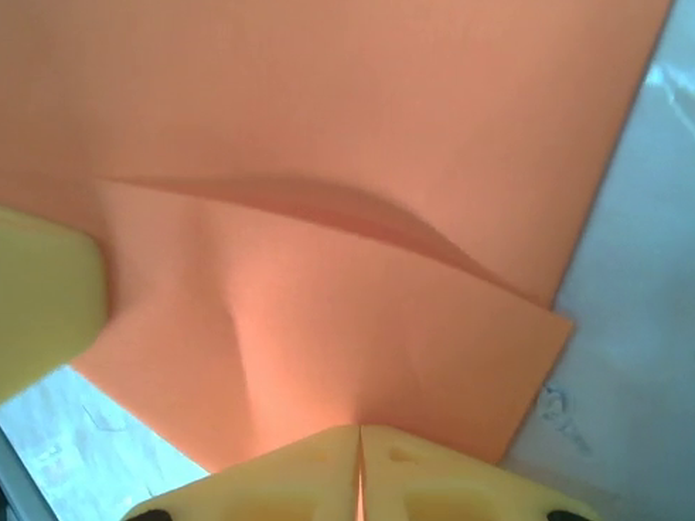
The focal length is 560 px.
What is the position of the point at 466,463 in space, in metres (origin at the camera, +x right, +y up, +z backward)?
(0.016, -0.027, -0.076)

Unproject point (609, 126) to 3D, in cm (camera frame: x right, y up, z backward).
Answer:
(3.1, 1.6, -6.5)

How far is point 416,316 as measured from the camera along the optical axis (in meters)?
0.086

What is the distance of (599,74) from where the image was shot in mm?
64

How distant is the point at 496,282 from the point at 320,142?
0.035 meters

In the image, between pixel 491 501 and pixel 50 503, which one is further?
pixel 50 503

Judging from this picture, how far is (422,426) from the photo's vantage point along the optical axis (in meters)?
0.091

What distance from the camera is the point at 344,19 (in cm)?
8.1

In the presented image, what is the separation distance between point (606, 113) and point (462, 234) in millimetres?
25

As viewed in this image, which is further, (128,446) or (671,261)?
(128,446)

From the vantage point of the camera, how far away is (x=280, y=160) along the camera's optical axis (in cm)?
9.4

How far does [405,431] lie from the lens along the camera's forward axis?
0.093 meters

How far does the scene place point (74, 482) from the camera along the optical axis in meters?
0.228

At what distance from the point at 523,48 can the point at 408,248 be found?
0.032m

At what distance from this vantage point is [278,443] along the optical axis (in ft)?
0.361

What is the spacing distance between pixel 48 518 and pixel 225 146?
0.864ft

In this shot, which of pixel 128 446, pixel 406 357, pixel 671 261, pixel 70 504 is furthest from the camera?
pixel 70 504

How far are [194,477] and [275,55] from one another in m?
0.120

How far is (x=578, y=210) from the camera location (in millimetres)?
70

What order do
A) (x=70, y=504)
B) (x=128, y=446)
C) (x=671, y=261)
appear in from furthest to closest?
(x=70, y=504) > (x=128, y=446) > (x=671, y=261)

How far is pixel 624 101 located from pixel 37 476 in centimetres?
29.0

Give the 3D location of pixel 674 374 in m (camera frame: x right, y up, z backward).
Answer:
(0.040, -0.014, -0.067)

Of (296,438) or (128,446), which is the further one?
(128,446)
